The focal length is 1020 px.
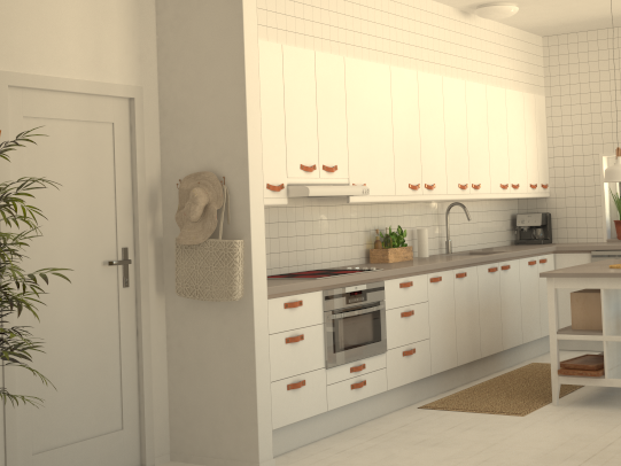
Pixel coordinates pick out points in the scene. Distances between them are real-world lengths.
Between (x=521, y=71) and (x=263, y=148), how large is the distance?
401cm

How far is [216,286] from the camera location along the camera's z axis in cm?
535

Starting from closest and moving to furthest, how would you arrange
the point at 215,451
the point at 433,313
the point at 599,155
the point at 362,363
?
the point at 215,451 → the point at 362,363 → the point at 433,313 → the point at 599,155

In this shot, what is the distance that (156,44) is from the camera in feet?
18.4

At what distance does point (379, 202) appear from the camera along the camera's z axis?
7573 mm

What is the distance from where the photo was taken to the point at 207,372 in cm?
550

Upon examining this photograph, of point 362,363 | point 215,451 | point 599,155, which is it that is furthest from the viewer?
point 599,155

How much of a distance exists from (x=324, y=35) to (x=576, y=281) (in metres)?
2.26

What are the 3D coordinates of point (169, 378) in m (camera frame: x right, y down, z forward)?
(-0.77, 0.79, 5.66)

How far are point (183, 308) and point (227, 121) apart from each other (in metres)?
1.05

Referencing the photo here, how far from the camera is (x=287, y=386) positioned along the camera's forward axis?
5625 millimetres

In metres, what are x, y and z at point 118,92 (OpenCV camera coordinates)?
(-1.01, -0.74, 5.37)

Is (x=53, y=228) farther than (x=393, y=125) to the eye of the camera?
No

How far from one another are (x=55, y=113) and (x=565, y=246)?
5.21 meters

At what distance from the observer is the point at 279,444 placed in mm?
5651

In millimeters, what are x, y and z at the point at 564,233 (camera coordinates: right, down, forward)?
(2384, 7, 9478)

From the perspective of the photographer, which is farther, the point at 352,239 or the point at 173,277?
the point at 352,239

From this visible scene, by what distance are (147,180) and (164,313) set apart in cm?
74

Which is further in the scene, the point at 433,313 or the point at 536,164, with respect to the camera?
the point at 536,164

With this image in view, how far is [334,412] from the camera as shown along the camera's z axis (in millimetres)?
6106

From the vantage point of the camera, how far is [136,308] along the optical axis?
5.51 meters

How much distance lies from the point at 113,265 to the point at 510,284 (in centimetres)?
383

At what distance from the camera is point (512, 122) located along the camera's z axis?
8849mm
